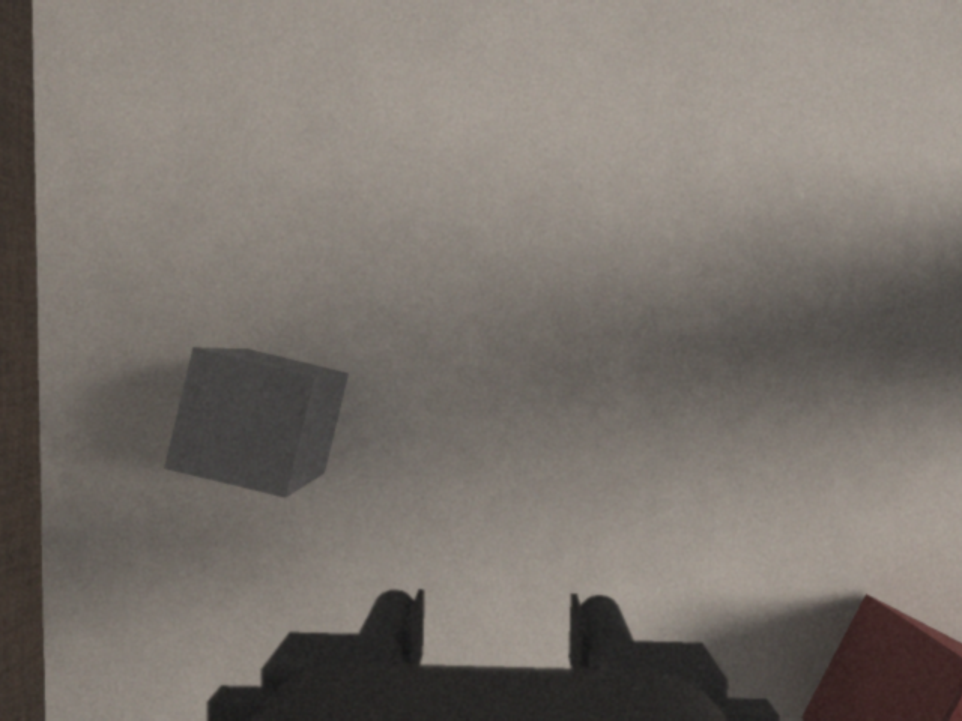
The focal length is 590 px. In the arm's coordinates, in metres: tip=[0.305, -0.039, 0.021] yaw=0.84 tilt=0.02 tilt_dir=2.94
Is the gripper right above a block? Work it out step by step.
Block: pixel (256, 419)
Going straight down, the gripper lands at: (501, 521)
Gap right in the picture: about -0.085 m
Gap up in the picture: about 0.044 m
Picture right, in the arm's axes = (cos(yaw), sin(yaw)) = (cos(0.84), sin(0.84)) = (0.667, 0.745)
Picture up, in the arm's axes = (-sin(yaw), cos(yaw)) = (-0.745, 0.667)
Move = gap right * picture right + gap up * picture up = -0.085 * (0.667, 0.745) + 0.044 * (-0.745, 0.667) = (-0.089, -0.034) m
New position = tip + move = (0.305, -0.039) + (-0.089, -0.034) = (0.216, -0.073) m
Length of the move = sqrt((-0.089)^2 + (-0.034)^2) = 0.095 m
Lined up (within 0.02 m)? 0.095 >= 0.02, so no
